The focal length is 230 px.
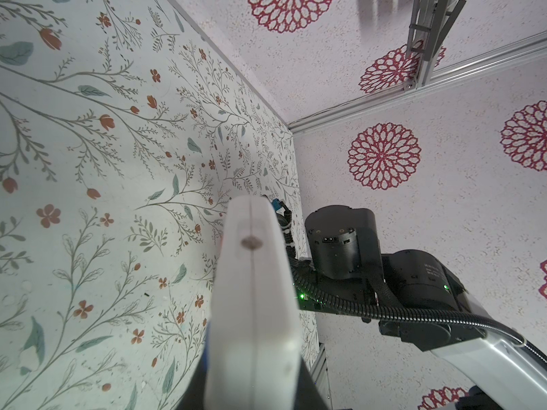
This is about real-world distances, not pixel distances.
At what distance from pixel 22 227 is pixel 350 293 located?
0.298 metres

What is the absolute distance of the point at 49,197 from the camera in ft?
0.567

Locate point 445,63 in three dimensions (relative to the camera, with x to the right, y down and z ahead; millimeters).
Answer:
(481, -375, 693)

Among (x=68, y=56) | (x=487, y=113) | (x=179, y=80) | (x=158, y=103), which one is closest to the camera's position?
(x=68, y=56)

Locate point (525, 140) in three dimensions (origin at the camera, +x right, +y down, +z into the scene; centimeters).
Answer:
(65.0, -15.7, 66.2)

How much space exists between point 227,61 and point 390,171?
59.1 centimetres

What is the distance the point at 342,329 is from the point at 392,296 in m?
0.651

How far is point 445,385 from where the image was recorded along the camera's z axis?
686mm

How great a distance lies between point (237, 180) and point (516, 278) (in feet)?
2.467

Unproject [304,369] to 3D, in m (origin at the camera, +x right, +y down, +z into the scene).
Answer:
(0.009, 0.046, 0.070)

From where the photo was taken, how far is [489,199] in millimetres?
683

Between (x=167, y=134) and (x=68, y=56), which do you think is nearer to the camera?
(x=68, y=56)

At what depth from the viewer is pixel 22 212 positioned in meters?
0.156

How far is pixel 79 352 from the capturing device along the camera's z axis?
0.583 feet

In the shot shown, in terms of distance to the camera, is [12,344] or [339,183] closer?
[12,344]

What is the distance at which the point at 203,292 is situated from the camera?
1.046 ft

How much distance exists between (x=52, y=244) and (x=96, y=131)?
108mm

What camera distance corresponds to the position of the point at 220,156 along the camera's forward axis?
0.406 meters

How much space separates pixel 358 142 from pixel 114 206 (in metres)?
0.787

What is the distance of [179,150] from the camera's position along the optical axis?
0.317 meters

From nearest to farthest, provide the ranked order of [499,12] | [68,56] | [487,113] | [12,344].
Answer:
[12,344]
[68,56]
[499,12]
[487,113]

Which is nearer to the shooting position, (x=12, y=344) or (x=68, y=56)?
(x=12, y=344)

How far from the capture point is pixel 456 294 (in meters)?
0.249
